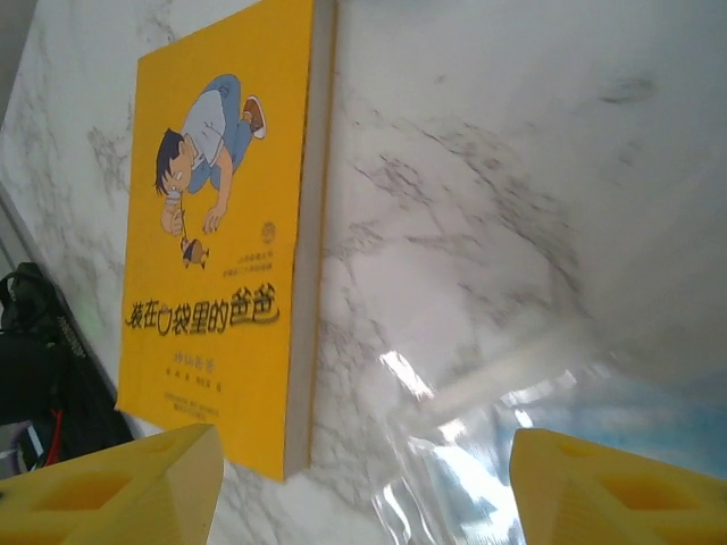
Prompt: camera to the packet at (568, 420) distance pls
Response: Approximately 13.9cm.

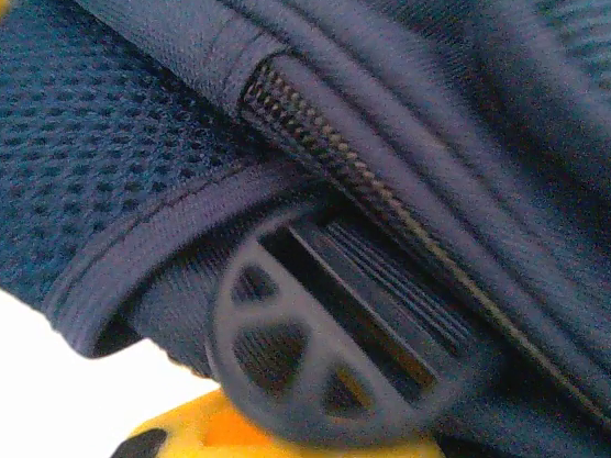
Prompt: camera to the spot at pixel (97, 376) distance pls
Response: Approximately 16.8cm.

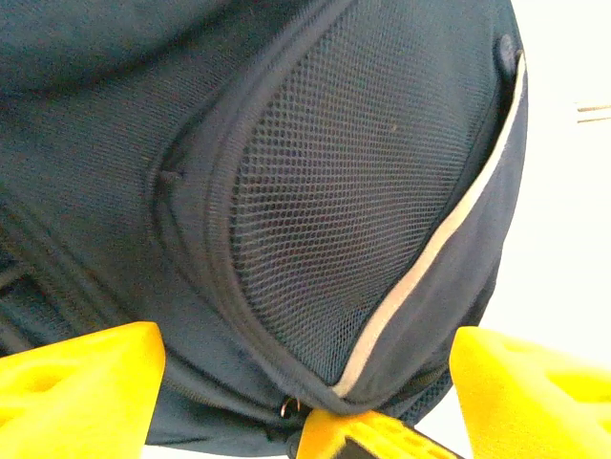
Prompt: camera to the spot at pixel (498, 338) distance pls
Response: Approximately 8.2cm.

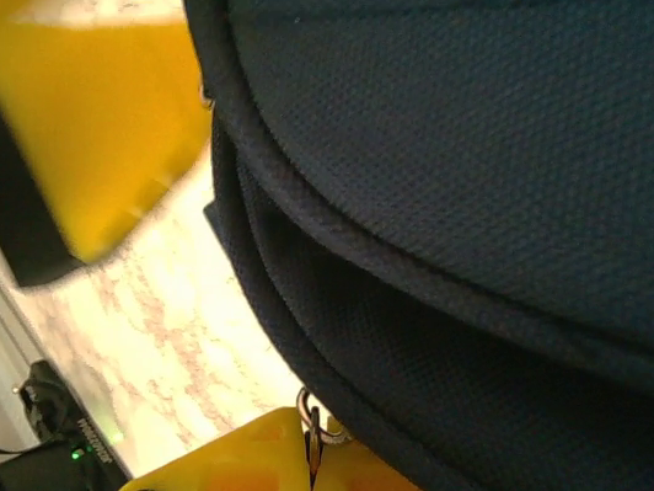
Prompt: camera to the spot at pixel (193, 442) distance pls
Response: Approximately 28.7cm.

